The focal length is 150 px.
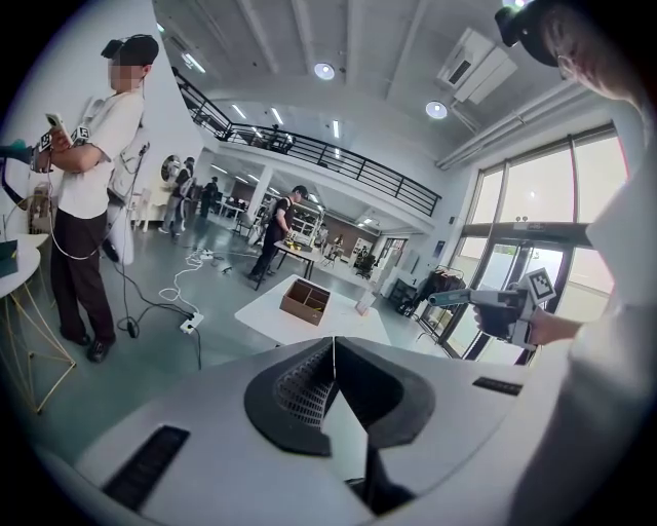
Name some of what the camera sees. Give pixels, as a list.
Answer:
- box (305, 301)

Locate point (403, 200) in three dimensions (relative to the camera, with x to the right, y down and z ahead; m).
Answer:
(2.267, -1.871, 4.341)

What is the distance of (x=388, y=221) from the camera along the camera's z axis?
17.419 ft

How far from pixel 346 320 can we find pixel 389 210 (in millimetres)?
4124

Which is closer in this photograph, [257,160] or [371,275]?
[257,160]

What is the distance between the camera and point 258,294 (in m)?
2.057

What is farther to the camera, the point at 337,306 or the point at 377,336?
the point at 337,306

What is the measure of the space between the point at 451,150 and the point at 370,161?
2.963m

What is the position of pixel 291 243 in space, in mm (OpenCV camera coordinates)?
(-570, -255, 2207)

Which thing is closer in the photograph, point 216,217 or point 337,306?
point 337,306

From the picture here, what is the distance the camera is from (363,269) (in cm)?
552.0

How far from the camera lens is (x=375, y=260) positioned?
5.490 meters

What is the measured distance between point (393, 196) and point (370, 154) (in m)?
1.533

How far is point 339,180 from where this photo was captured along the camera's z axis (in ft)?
13.243

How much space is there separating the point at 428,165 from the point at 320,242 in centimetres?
459.5

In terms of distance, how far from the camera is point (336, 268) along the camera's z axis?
5551 millimetres

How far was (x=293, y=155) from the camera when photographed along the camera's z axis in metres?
4.326

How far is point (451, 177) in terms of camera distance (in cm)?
386.6
